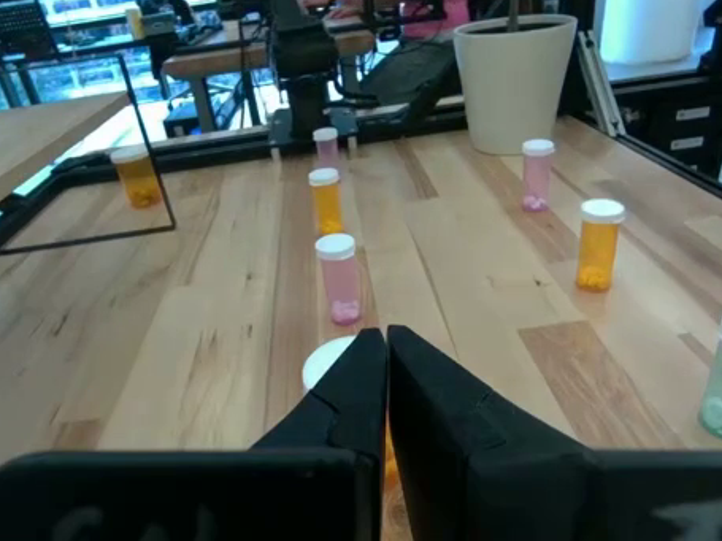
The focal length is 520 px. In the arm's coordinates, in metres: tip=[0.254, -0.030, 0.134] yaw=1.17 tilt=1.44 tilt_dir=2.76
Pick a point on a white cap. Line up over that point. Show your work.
White cap: at (337, 246)
Spot straight below the gripper: below the image
Error right in the image ≈ -0.018 m
Error up in the image ≈ 0.218 m
Image right, in the arm's axes = (cos(yaw), sin(yaw)) = (cos(1.17), sin(1.17)) = (0.390, 0.921)
Image up, in the arm's axes = (-sin(yaw), cos(yaw)) = (-0.921, 0.390)
Move = error right · image right + error up · image up = -0.018 · (0.390, 0.921) + 0.218 · (-0.921, 0.390) = (-0.208, 0.068) m
New position = tip + move = (0.254, -0.030) + (-0.208, 0.068) = (0.046, 0.038) m
Distance to move = √((-0.208)² + 0.068²) = 0.219 m
Lined up before moving (within 0.02 m)? 0.219 ≥ 0.02, so no
